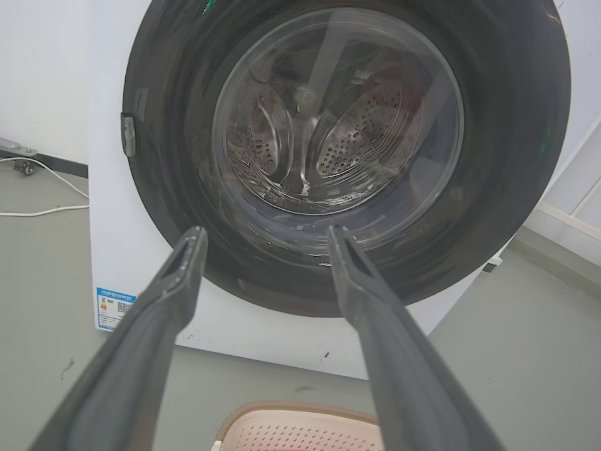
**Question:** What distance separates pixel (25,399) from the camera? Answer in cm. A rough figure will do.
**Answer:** Around 47 cm.

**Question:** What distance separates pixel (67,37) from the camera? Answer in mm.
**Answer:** About 735 mm.

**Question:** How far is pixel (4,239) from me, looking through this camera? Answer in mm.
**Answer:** Roughly 702 mm.

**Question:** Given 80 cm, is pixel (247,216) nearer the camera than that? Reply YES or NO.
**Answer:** YES

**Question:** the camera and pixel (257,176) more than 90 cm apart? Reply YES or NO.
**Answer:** NO

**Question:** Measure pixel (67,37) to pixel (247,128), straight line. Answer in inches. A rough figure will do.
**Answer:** 29 in

